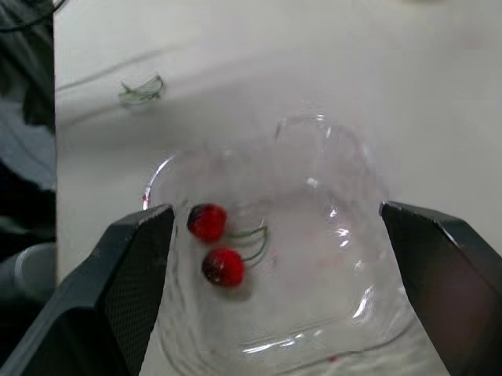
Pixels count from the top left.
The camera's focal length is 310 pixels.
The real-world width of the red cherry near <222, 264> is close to 33 millimeters.
